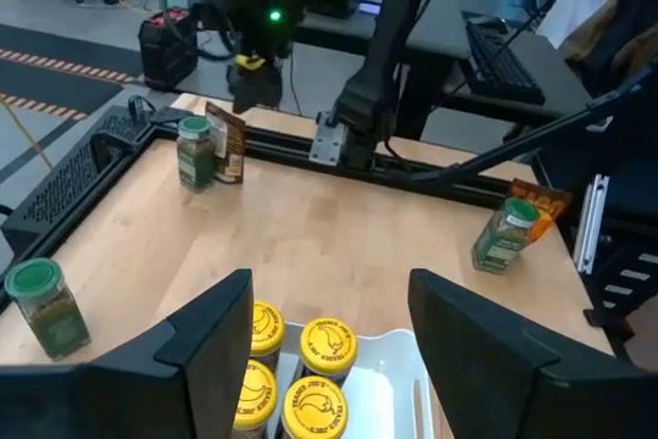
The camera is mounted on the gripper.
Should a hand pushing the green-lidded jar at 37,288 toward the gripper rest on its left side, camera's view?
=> yes
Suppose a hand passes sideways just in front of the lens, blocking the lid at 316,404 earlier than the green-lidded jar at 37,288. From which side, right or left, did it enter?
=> right
